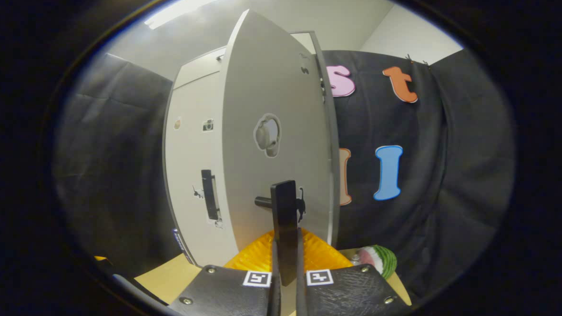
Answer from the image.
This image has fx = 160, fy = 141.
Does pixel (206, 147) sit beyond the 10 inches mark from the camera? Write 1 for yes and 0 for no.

1

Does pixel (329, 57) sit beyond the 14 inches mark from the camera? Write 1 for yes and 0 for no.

1

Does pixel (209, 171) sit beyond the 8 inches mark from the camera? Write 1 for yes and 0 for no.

1

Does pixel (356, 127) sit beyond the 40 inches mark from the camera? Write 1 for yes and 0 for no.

0

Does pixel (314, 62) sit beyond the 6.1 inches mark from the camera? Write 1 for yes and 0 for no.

1

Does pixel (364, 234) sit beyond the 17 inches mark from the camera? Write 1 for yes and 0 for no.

1

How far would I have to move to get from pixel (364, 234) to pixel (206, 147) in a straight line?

about 36.8 inches

